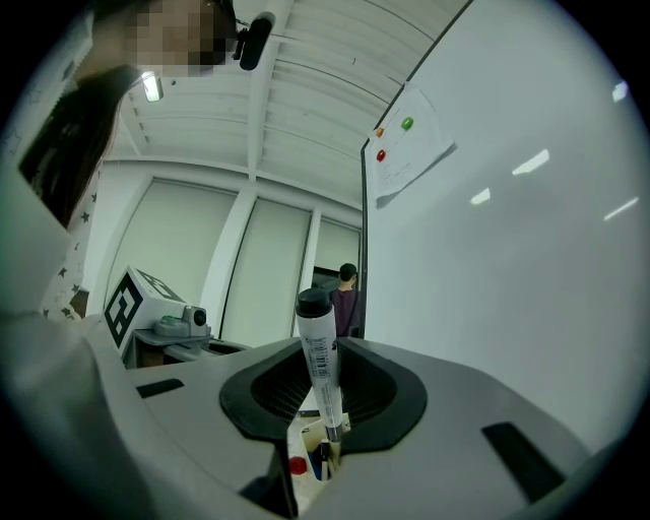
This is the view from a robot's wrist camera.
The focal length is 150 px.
- Locate a black cap with one point.
- (x=314, y=302)
- Depth reading at the spot at (x=350, y=175)? Write numbers in words.
- One hundred sixty-four centimetres.
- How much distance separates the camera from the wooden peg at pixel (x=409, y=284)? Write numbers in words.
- No wooden peg in view.
- The spot at (x=299, y=263) and the spot at (x=334, y=139): which is further from the camera?
- The spot at (x=299, y=263).
